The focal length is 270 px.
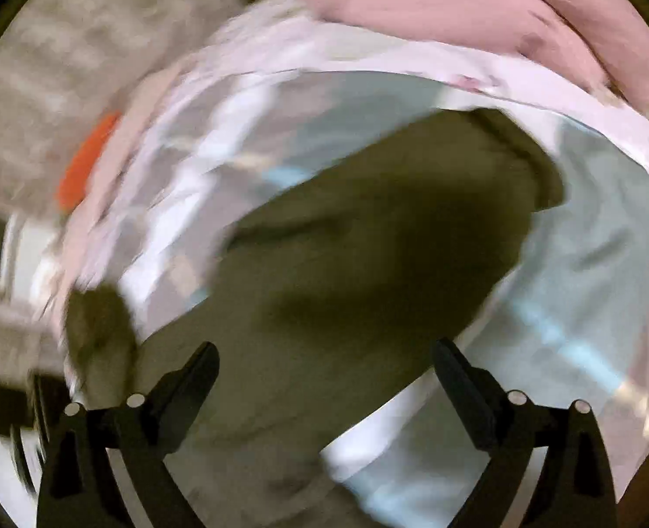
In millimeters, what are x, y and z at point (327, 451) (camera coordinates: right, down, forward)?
(3, 176, 208)

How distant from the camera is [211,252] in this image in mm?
354

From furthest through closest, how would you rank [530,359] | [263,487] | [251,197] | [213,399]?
[251,197] > [213,399] > [263,487] > [530,359]

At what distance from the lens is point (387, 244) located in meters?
0.24

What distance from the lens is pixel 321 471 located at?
0.665ft

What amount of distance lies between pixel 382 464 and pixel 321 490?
0.07 meters

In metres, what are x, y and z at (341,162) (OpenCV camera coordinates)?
(0.019, -0.116, 0.294)

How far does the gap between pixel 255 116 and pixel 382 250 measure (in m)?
0.35

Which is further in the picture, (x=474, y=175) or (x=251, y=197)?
(x=251, y=197)

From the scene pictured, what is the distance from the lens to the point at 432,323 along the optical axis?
0.672ft

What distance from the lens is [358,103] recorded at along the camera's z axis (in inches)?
12.38

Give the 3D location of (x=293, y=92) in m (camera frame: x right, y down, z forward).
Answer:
(-0.053, -0.290, 0.385)

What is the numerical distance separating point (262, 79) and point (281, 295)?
0.46 meters

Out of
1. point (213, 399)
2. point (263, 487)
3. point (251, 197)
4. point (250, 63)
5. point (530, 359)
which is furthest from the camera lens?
point (250, 63)

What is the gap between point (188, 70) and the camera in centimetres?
75.5

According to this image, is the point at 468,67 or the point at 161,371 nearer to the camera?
the point at 468,67

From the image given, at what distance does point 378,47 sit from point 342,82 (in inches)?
4.22

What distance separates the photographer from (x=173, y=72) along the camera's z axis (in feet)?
2.44

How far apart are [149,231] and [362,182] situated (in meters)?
0.46

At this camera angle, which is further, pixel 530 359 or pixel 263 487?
pixel 263 487

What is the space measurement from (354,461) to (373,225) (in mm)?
224

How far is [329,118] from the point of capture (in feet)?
1.08

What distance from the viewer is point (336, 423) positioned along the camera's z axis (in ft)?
0.70
